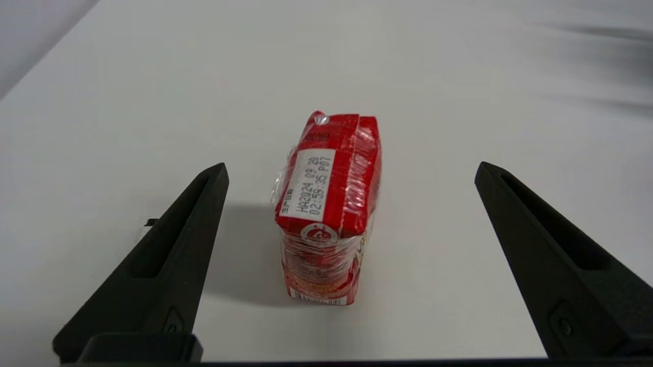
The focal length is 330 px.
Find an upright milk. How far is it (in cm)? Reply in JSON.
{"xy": [326, 204], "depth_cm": 9.8}
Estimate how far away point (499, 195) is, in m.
0.104
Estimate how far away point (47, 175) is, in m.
0.202
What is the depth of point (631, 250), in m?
0.188
